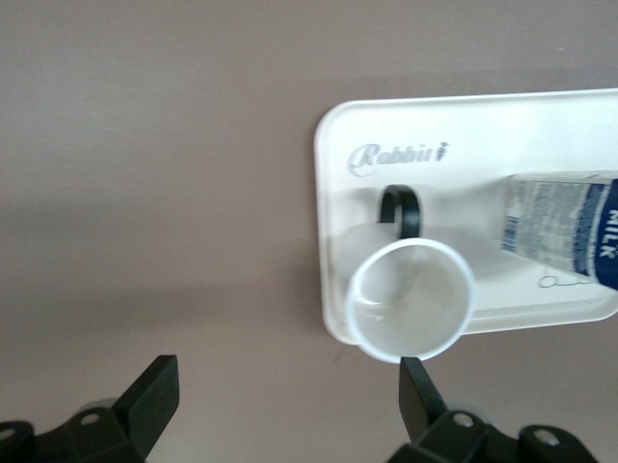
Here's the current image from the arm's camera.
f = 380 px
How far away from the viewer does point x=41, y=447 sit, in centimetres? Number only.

10.2

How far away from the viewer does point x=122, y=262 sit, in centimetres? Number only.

33.2

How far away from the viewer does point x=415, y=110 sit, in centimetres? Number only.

31.9

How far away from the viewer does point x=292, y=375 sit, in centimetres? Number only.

37.1

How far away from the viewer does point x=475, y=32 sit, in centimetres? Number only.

31.3

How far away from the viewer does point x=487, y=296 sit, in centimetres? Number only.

36.5

